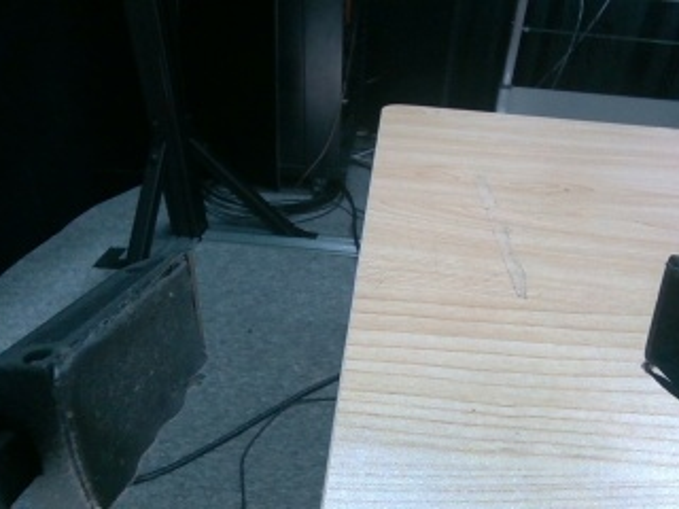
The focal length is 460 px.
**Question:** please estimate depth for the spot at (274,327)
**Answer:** Depth: 116.6cm.

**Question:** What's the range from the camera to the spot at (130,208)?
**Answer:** The camera is 164.8cm from the spot at (130,208).

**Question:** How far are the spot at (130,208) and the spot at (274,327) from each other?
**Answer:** Around 80.8cm, point to point.

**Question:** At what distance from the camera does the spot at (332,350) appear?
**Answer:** Approximately 110.1cm.

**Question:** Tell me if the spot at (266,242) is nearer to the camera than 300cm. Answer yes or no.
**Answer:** yes

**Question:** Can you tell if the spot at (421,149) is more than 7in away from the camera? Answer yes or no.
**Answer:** yes

